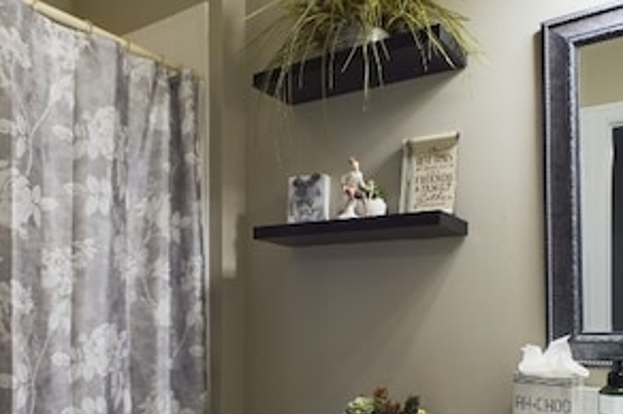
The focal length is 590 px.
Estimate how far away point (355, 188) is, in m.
1.664
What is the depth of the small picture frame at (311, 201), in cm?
176.5
